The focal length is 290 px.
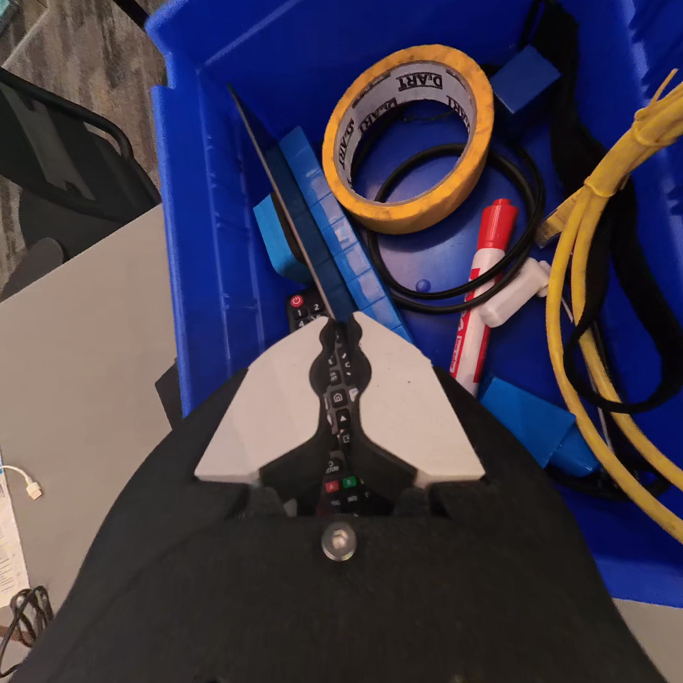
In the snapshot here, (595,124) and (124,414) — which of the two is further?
(124,414)

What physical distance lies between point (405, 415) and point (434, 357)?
0.380ft

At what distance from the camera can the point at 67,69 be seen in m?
1.663

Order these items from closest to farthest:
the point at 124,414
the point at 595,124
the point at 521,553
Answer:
the point at 521,553, the point at 595,124, the point at 124,414

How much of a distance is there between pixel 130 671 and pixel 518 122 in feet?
0.774

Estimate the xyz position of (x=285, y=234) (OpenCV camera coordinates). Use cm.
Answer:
(-3.3, -6.3, 16.8)

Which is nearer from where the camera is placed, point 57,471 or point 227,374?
point 227,374

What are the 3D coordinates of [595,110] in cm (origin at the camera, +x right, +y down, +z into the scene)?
(12.1, -11.0, 13.6)

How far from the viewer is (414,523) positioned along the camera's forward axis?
5.1 centimetres

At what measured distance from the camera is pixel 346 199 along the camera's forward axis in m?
0.174

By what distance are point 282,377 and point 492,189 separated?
0.568 ft

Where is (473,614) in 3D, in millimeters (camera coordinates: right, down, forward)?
(19, 39, 41)

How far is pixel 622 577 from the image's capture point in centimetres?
11.1

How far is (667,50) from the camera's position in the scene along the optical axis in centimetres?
9.8

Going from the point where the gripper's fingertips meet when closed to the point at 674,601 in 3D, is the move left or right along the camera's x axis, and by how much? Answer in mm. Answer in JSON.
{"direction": "right", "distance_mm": 121}

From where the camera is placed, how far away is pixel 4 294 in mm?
617

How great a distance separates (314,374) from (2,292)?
0.899m

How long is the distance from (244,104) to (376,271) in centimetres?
13.2

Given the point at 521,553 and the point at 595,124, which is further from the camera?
the point at 595,124

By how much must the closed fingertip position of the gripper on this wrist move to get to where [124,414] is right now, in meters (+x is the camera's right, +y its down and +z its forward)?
(-0.297, 0.110, 0.248)

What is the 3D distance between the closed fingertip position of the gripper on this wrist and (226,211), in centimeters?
9.9

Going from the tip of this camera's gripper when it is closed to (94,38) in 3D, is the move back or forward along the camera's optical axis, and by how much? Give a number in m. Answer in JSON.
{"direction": "forward", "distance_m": 1.425}

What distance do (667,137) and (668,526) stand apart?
0.127 metres

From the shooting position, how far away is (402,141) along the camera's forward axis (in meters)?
0.195

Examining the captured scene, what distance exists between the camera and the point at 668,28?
9.8 cm

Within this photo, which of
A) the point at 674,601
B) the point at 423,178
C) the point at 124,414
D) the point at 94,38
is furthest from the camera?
the point at 94,38

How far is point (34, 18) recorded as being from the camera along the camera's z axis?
1809 millimetres
